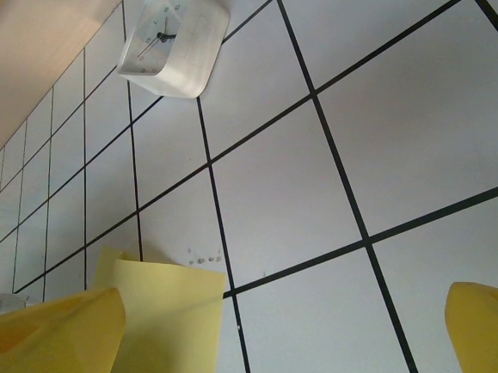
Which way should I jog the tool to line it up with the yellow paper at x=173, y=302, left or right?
Left
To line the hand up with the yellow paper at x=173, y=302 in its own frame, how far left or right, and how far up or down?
Left by 0.081 m, then down by 0.130 m
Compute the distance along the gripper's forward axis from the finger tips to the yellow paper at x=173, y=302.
0.122 m
